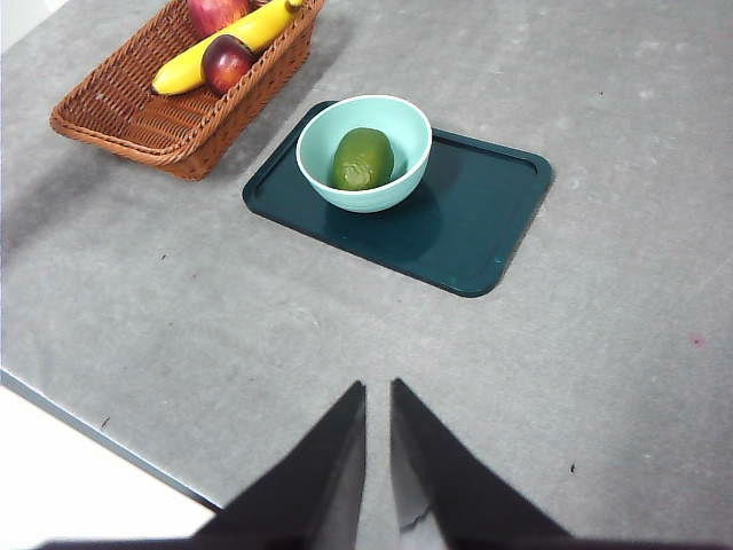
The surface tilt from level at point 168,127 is 0 deg.
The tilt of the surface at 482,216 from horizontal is 1 deg.
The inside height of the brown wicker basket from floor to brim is 54 mm.
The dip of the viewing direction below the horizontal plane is 56 deg.
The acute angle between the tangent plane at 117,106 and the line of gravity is 15 deg.
